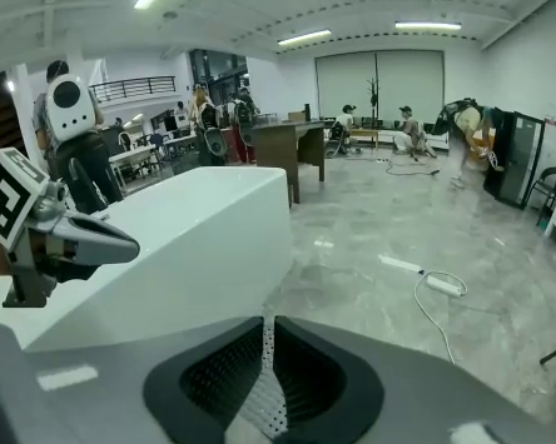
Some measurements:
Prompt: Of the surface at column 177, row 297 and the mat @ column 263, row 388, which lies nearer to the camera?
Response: the surface at column 177, row 297

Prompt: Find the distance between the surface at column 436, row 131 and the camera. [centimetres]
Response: 362.6 cm

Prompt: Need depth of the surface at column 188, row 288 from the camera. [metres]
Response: 0.491 m

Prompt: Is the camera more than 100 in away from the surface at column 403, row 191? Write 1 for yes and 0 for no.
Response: 0

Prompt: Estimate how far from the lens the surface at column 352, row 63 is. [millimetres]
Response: 3582 mm

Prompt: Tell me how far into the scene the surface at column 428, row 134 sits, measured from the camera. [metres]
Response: 3.727 m

